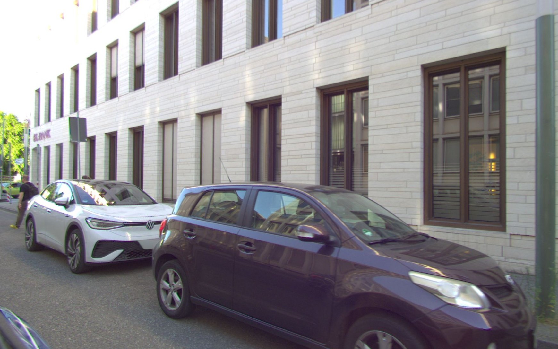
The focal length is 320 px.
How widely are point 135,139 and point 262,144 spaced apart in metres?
7.28

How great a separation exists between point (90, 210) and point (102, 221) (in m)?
0.41

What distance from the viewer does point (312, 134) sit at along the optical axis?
7.61 m

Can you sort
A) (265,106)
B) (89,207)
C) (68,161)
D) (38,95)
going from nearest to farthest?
(89,207), (265,106), (68,161), (38,95)

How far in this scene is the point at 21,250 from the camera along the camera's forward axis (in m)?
7.26

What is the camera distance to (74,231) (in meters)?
5.41

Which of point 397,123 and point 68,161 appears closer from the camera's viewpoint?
point 397,123

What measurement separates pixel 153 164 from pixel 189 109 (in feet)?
9.54

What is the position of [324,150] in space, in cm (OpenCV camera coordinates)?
(111, -57, 769)

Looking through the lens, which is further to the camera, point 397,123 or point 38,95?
point 38,95

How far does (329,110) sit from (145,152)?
8.15 metres

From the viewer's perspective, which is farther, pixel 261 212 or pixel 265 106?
pixel 265 106

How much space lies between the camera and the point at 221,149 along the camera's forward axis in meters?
9.69

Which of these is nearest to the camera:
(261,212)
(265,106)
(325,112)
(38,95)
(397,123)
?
(261,212)

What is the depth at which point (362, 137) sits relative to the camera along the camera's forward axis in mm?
12689

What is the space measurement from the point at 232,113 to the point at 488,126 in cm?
803

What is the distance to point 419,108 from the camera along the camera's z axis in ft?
19.8

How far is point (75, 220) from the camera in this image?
17.2 ft

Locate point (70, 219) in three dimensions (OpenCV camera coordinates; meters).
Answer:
(-3.55, 0.74, 5.48)

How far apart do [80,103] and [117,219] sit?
15118 millimetres

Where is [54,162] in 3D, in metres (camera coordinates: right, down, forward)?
(-13.86, -0.71, 19.91)

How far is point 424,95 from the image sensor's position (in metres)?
6.06

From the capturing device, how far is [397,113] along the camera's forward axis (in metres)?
6.33
